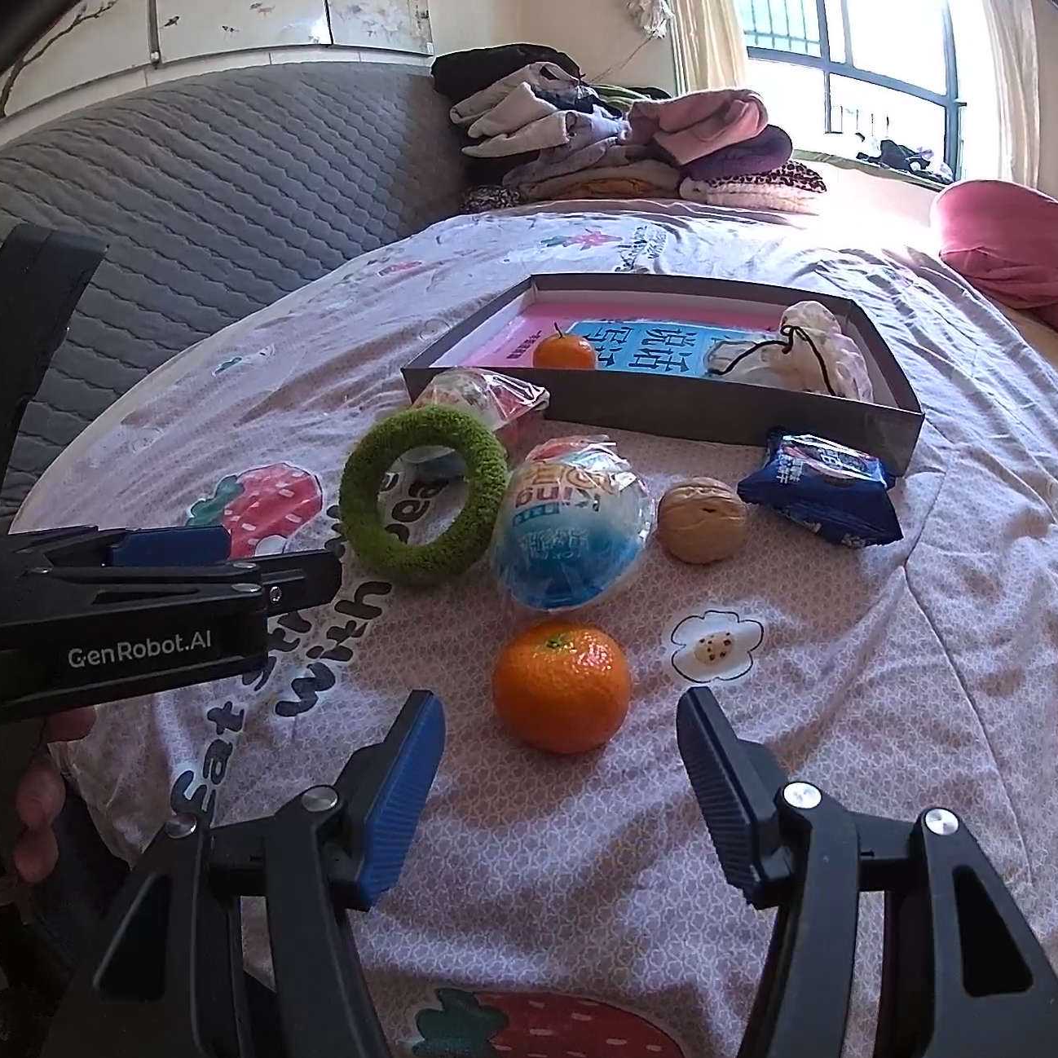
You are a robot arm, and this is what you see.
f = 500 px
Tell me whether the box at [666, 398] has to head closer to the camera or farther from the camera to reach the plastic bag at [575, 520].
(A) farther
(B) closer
B
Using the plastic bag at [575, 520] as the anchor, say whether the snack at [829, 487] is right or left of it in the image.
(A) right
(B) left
A
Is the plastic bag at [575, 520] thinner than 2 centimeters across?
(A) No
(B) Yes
A
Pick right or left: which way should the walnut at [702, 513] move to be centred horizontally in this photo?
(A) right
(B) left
B
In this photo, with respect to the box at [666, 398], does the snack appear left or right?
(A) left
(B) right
B
